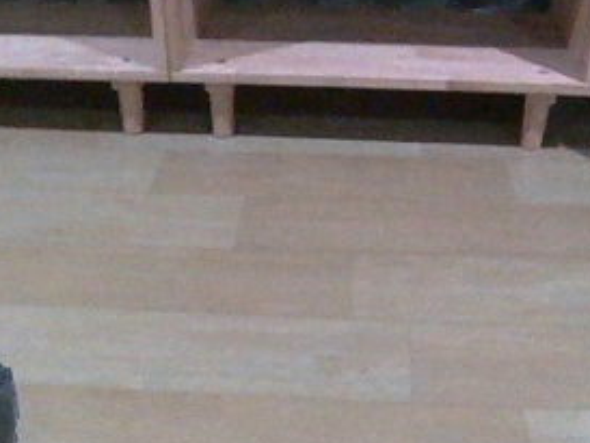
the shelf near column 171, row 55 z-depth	121.6cm
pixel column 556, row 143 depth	122.4cm
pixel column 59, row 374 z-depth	85.2cm
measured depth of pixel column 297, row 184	114.0cm
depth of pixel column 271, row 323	91.7cm
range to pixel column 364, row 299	95.1cm
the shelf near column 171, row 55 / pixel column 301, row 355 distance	53.5cm
